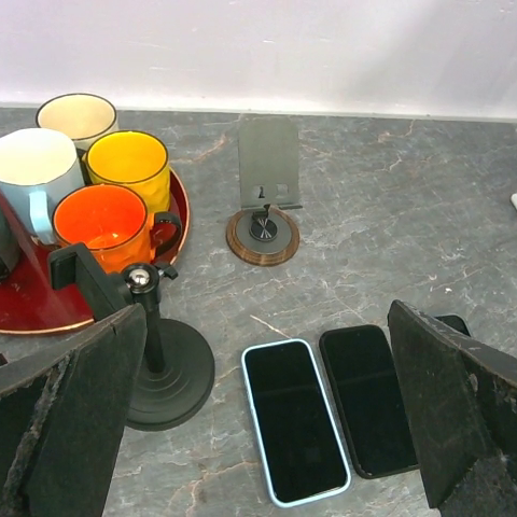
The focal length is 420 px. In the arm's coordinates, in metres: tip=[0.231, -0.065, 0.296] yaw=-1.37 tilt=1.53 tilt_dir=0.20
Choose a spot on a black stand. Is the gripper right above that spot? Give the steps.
Black stand: at (169, 372)
Going straight down, the gripper lands at: (226, 472)
Gap right in the image ≈ -0.061 m
Gap up in the image ≈ 0.085 m
Image right, in the arm's axes = (cos(yaw), sin(yaw)) = (cos(-1.37), sin(-1.37)) = (0.199, -0.980)
Image up, in the arm's axes = (-sin(yaw), cos(yaw)) = (0.980, 0.199)
Move = gap right * image right + gap up * image up = -0.061 * (0.199, -0.980) + 0.085 * (0.980, 0.199) = (0.071, 0.077) m
New position = tip + move = (0.231, -0.065) + (0.071, 0.077) = (0.302, 0.012) m
Length of the move = sqrt(0.071^2 + 0.077^2) = 0.105 m
Lined up (within 0.02 m)? 0.105 >= 0.02, so no
